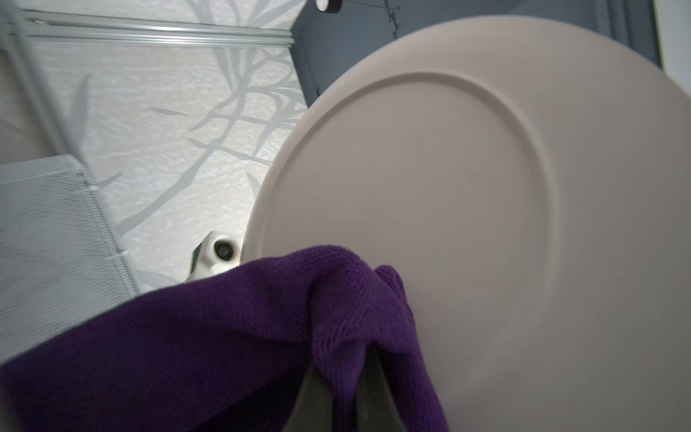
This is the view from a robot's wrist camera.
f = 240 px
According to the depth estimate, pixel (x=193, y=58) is 59.6 cm from the camera.
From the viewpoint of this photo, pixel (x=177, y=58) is 57.6 cm away.
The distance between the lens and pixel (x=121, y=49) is 51.6 cm.
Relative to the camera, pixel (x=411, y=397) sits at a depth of 7.3 cm.
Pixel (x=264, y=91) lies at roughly 70.0 cm from the camera.
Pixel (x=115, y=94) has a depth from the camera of 50.7 cm.
